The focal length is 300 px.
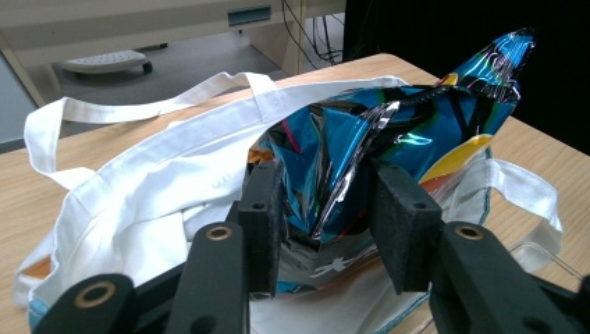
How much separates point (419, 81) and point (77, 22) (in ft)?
3.897

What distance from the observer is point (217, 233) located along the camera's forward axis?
0.070m

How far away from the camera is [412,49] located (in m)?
1.405

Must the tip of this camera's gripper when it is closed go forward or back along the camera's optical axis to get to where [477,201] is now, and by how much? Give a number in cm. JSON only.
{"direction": "forward", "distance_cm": 7.3}

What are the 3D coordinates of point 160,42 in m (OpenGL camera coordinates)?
(-0.558, 0.517, -1.244)

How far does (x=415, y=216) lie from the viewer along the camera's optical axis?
0.230ft

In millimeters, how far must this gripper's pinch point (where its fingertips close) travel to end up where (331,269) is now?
47

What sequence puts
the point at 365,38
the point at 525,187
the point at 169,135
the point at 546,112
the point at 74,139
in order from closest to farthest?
the point at 525,187 < the point at 169,135 < the point at 74,139 < the point at 546,112 < the point at 365,38

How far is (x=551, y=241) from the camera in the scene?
0.218 meters

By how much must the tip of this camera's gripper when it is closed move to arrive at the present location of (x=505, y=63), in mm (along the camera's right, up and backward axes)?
(89, 56, -26)

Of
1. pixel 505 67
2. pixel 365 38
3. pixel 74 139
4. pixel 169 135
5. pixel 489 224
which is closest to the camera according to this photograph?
pixel 505 67

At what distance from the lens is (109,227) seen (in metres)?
0.213

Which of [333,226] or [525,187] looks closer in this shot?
[333,226]

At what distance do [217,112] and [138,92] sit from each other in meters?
1.487

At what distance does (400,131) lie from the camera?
0.089 metres

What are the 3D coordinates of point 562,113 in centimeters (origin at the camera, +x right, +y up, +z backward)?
(87.7, 17.7, -98.3)

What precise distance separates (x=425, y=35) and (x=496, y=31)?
0.306 meters

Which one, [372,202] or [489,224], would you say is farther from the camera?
[489,224]

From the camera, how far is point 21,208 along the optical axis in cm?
29.4

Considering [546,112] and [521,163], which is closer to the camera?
[521,163]

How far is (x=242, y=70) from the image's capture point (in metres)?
1.740

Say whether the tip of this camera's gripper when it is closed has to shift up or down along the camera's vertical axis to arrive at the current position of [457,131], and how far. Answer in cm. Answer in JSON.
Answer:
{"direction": "up", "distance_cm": 2.0}

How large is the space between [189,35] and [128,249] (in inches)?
49.57

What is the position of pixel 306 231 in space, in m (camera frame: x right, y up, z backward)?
(0.004, -0.021, -0.098)

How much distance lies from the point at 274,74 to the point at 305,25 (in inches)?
11.94

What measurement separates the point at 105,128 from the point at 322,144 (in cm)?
39.0

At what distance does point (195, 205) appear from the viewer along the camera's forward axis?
0.895 feet
